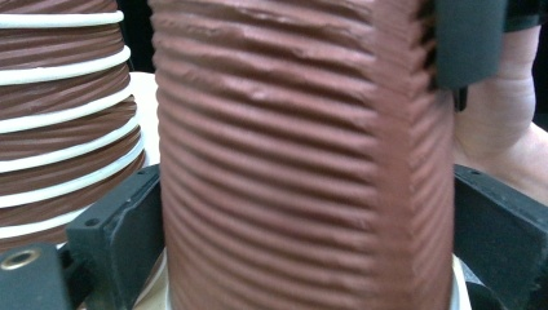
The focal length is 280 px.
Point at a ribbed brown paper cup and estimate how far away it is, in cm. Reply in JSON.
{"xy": [306, 120], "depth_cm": 5.0}
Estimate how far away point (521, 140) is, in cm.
14.6
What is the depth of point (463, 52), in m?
0.045
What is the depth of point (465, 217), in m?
0.071
